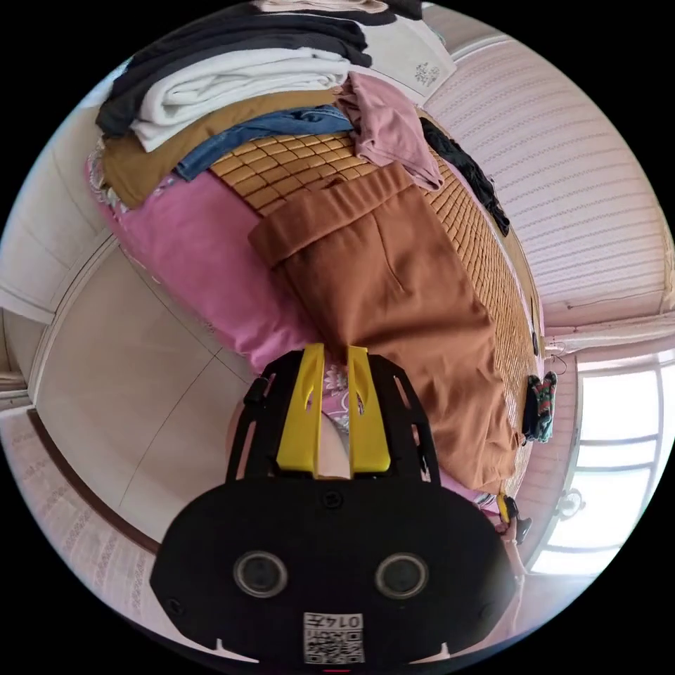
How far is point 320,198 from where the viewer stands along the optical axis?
0.139 meters

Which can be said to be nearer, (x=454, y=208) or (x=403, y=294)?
(x=403, y=294)

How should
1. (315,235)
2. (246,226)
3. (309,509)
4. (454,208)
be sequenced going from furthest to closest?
(454,208)
(246,226)
(315,235)
(309,509)

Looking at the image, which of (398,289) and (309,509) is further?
(398,289)

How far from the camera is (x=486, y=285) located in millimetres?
468

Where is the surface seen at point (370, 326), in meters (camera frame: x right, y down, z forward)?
(0.031, -0.017, 0.200)

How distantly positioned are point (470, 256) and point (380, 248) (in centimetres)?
41.2

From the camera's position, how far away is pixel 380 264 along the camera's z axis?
204mm

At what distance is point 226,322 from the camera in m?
0.182

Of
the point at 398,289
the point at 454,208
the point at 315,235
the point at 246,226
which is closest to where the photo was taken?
the point at 315,235

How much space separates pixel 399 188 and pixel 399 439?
257 millimetres

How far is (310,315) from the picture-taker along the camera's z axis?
0.558 ft

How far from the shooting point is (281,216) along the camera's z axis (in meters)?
0.132

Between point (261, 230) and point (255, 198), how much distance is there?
9.1 centimetres

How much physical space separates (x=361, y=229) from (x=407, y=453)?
0.591 ft

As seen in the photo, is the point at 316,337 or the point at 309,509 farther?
the point at 316,337

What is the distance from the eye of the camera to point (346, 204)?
15.2 centimetres

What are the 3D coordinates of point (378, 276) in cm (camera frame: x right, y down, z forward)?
(4.2, -7.3, 20.5)

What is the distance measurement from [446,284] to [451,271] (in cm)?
2.7

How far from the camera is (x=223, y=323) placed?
0.182 m

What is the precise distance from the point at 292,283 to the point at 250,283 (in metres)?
0.056

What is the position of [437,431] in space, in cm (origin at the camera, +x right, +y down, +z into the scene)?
(13.4, 12.0, 23.5)

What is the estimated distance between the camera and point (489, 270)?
0.509 meters
